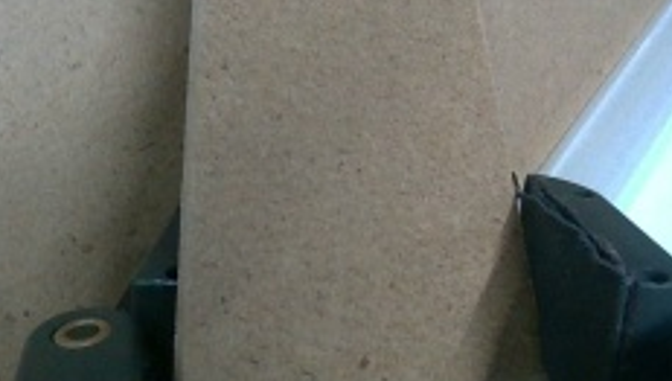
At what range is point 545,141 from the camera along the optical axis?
18.0cm

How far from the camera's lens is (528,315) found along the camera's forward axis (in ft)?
0.269

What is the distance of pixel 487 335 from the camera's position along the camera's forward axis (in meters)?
0.079

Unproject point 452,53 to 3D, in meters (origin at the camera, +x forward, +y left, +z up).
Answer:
(0.092, -0.017, 0.020)

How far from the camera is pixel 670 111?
192 millimetres

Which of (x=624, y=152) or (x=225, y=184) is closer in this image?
(x=225, y=184)

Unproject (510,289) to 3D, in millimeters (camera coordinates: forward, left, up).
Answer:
(83, -23, -13)

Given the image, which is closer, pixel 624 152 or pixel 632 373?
pixel 632 373

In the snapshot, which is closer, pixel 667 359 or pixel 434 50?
pixel 667 359

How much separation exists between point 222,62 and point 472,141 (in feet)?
0.117

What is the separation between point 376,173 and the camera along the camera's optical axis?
0.083 metres

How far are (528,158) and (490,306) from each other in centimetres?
10.3

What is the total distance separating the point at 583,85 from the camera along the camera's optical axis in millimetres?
188

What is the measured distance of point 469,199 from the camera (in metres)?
0.085

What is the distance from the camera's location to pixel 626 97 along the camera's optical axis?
0.191 m

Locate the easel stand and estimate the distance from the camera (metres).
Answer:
(338,187), 0.081 metres

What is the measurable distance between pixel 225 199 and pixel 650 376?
0.171 feet
